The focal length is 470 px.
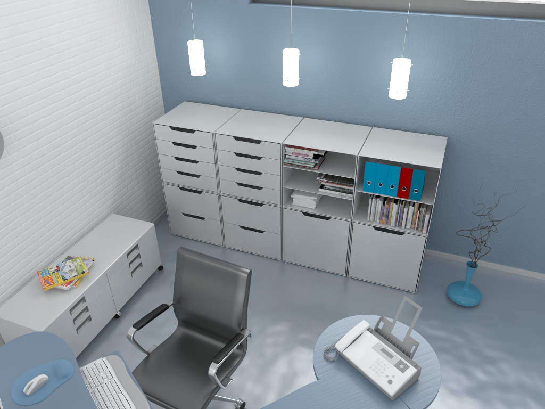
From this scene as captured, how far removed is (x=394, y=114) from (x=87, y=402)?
2852 millimetres

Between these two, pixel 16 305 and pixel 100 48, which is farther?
pixel 100 48

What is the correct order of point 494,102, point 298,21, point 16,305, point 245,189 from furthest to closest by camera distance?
1. point 245,189
2. point 298,21
3. point 494,102
4. point 16,305

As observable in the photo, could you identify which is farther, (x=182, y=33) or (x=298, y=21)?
(x=182, y=33)

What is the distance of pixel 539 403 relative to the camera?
296 cm

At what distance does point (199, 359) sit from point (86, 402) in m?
0.75

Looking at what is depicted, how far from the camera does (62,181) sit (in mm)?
3448

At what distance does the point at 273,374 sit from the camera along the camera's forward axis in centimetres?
318

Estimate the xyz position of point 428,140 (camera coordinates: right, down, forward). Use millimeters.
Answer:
(1172, -481, 3540)

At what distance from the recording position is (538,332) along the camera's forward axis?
11.3 ft

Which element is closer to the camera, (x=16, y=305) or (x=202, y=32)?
(x=16, y=305)

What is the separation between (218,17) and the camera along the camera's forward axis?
12.5ft

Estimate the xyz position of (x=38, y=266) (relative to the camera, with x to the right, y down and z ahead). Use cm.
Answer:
(-168, 44, 338)

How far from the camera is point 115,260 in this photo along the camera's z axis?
346cm

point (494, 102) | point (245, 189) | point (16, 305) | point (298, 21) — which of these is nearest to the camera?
point (16, 305)

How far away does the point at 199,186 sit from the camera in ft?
13.4

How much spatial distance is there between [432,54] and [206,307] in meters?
2.33

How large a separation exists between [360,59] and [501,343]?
7.56 ft

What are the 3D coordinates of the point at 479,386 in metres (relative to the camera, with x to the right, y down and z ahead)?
(1.35, 1.19, 3.07)

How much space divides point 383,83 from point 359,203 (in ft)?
3.13

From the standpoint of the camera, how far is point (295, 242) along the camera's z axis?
399cm

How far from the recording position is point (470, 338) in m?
3.41

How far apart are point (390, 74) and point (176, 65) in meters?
1.87
